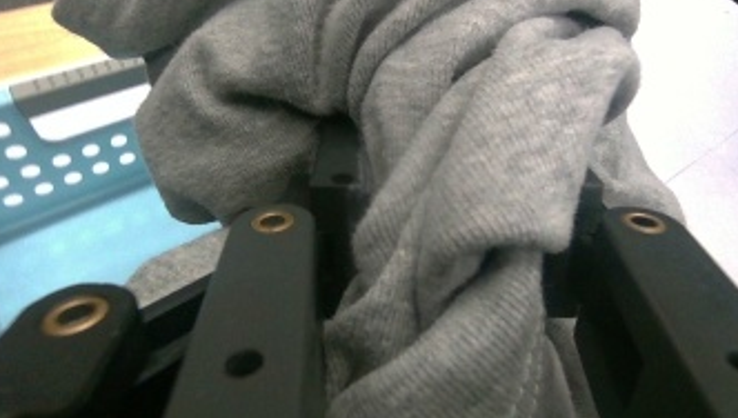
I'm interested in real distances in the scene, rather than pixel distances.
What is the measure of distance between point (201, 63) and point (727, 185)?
0.440m

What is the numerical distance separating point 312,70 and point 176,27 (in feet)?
0.144

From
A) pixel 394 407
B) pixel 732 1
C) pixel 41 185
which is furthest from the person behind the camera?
pixel 732 1

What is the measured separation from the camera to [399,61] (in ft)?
0.275

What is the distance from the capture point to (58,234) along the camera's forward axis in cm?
28.6

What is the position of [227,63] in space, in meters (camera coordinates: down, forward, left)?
(-0.028, 0.094, 0.027)

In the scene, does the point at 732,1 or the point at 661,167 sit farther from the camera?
the point at 732,1

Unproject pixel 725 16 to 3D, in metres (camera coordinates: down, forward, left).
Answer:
(-0.222, 0.520, -0.411)

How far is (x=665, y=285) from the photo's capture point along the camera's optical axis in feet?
0.209

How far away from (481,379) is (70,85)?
253 mm

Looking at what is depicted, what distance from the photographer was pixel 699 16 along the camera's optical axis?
20.10 inches

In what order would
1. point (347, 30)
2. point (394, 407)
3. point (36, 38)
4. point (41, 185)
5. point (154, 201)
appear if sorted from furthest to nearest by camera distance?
point (36, 38), point (154, 201), point (41, 185), point (347, 30), point (394, 407)

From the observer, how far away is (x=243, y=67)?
94 millimetres

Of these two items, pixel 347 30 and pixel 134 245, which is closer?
pixel 347 30

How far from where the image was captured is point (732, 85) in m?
0.453

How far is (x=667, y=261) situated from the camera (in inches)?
2.68

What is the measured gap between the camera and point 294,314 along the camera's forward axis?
62 mm

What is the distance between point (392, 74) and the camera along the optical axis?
8.4 centimetres

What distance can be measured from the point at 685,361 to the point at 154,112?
0.100 metres

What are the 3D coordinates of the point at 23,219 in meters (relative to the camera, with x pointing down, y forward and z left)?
(0.005, 0.286, 0.196)

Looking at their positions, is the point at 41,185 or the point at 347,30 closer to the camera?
the point at 347,30

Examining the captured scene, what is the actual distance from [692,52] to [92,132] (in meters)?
0.538

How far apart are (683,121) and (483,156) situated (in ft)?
1.467
